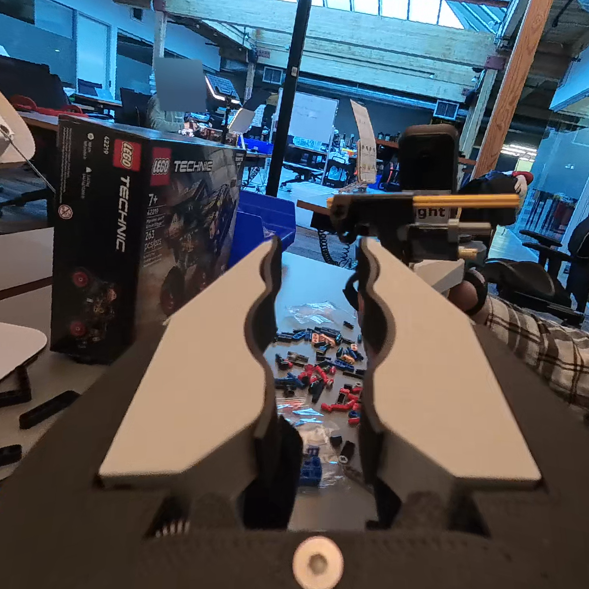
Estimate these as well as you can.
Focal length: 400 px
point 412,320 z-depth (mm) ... 93
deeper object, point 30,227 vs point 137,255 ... point 30,227
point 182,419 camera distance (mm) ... 74
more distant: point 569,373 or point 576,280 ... point 576,280
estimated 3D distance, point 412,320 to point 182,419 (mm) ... 54
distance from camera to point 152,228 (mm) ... 337
